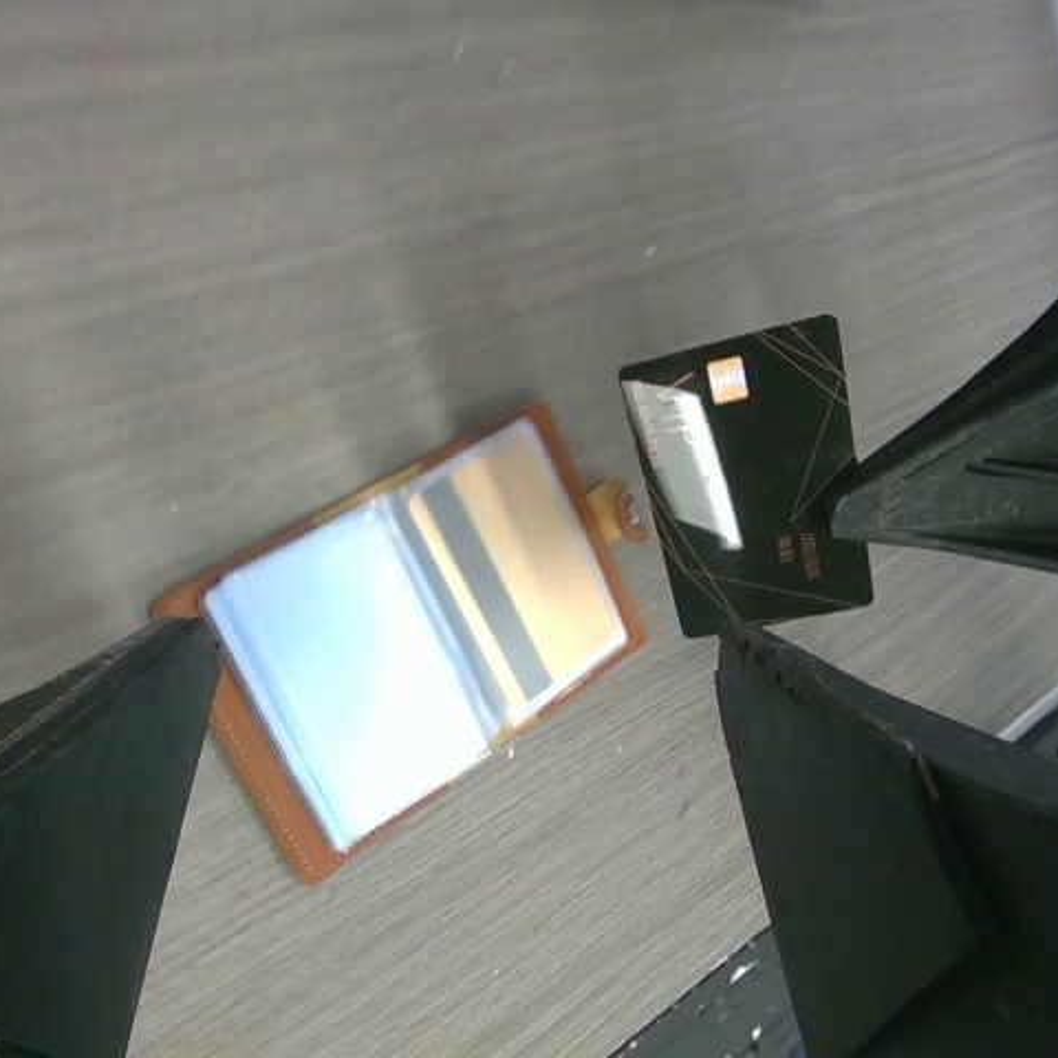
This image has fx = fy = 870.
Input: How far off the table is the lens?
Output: 27.7cm
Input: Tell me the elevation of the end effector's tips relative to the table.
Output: 14.3cm
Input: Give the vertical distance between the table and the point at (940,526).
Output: 14.2cm
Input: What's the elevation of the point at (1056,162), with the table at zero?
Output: 0.0cm
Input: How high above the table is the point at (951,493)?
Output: 14.6cm
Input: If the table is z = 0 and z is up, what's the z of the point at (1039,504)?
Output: 15.8cm
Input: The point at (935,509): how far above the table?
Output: 14.3cm
